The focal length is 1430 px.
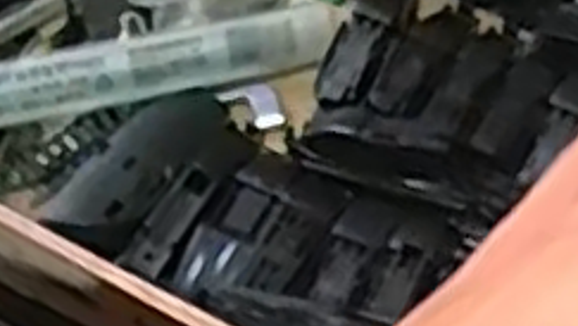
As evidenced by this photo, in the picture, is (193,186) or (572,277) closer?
(572,277)

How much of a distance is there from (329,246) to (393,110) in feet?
0.185

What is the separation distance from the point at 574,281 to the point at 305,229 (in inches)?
9.87

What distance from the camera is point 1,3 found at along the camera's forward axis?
0.556 metres

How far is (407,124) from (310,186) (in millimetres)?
42

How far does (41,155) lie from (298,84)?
10.0 centimetres

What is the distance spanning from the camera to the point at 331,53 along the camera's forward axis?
543 millimetres

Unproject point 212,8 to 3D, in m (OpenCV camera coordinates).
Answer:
(-0.029, -0.060, 0.561)

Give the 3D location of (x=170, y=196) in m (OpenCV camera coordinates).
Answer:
(-0.042, 0.012, 0.518)

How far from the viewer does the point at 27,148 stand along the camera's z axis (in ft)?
1.796

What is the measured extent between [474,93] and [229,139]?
0.092 m

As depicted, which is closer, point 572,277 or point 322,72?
point 572,277

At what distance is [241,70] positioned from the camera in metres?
0.555

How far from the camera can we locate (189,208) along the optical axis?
1.696 ft

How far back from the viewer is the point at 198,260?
50.6 cm

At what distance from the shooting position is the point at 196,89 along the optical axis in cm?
54.6

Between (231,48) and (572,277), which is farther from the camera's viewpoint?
(231,48)

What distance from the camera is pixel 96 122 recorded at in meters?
0.548

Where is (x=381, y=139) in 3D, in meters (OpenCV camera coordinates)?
(0.033, -0.008, 0.506)

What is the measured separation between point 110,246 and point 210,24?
0.098m

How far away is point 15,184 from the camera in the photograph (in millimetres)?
549
